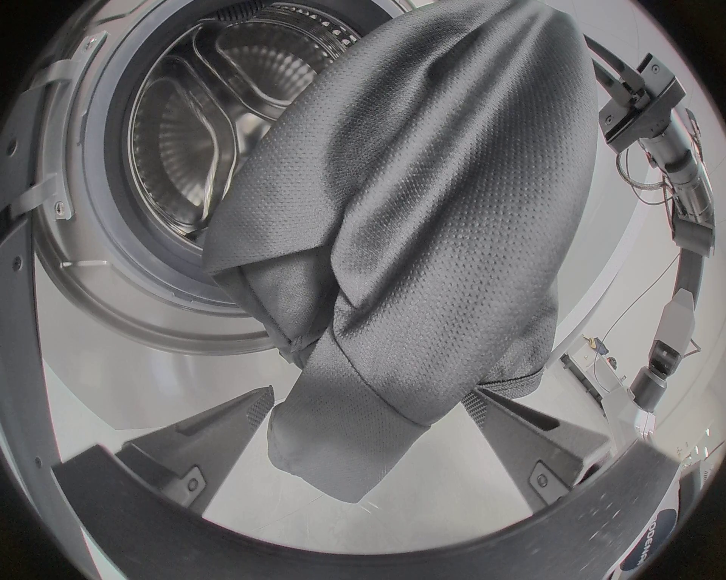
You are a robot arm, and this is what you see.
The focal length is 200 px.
Depth of the spot at pixel (266, 381) from the viewer?
Options: 6 inches | 44 inches | 23 inches | 12 inches
Answer: 12 inches
please estimate depth for the spot at pixel (427, 463)
Options: 15 inches | 7 inches | 32 inches
Answer: 15 inches
Is the spot at pixel (229, 127) nearer the camera than the spot at pixel (209, 291), or is it the reverse?
Options: the spot at pixel (229, 127) | the spot at pixel (209, 291)
Answer: the spot at pixel (209, 291)
Calculate the distance from the spot at pixel (427, 463) to the spot at pixel (209, 291).
Options: 17 inches | 24 inches | 12 inches | 8 inches
Answer: 24 inches
From the camera, how far is the spot at pixel (230, 326)?
Options: 3 inches | 7 inches | 5 inches
Answer: 7 inches
The spot at pixel (224, 378): less than 22 inches from camera?
Options: Yes | No
Answer: Yes
